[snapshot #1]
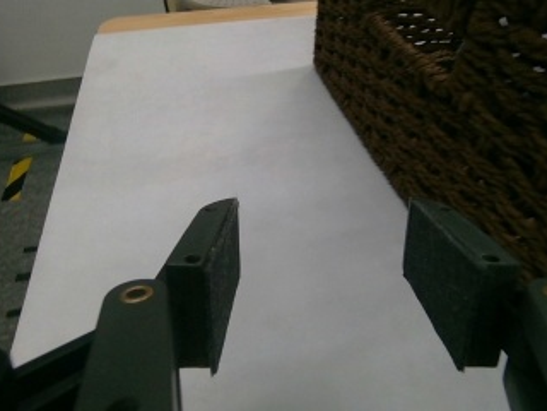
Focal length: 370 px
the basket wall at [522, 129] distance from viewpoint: 12.4 centimeters.
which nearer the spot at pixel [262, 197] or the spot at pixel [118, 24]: The spot at pixel [262, 197].
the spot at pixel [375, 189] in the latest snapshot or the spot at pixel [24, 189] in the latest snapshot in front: The spot at pixel [375, 189] in the latest snapshot.
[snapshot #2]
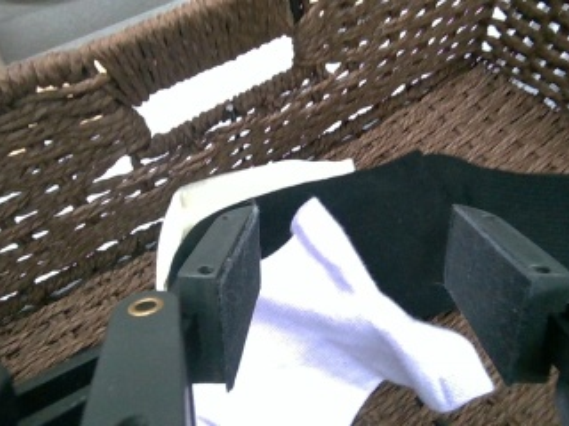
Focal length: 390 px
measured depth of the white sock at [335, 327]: 14.8 centimeters.
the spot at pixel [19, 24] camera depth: 144.8 centimeters.
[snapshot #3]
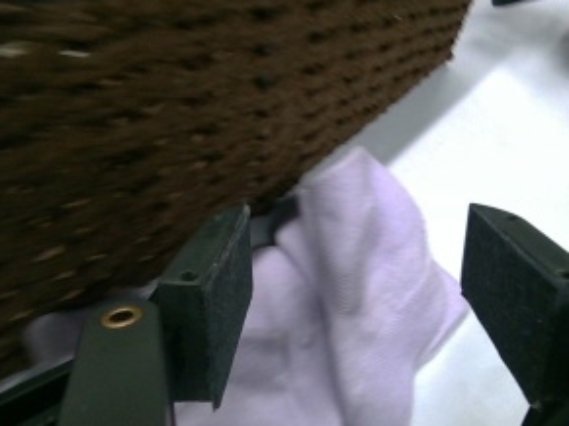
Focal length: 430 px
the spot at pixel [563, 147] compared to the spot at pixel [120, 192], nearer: The spot at pixel [120, 192].
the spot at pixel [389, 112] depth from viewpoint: 24.8 centimeters.
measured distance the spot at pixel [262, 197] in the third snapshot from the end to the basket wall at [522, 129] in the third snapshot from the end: 12.7 centimeters.
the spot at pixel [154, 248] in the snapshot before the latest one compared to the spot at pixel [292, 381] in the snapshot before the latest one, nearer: The spot at pixel [292, 381] in the snapshot before the latest one.
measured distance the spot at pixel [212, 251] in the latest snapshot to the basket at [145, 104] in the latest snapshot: 4.9 centimeters.
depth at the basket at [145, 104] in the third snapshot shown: 11.0 centimeters.
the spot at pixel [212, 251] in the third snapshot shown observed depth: 8.4 centimeters.
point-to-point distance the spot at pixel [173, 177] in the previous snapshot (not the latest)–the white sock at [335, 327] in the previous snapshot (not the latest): 10.6 centimeters.
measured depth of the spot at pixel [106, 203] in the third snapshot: 12.2 centimeters.
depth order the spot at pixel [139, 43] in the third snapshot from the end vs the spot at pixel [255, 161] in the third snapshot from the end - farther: The spot at pixel [139, 43] in the third snapshot from the end.
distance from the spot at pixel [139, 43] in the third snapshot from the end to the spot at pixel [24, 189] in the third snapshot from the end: 73.9 centimeters.
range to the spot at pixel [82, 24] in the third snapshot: 8.6 centimeters.
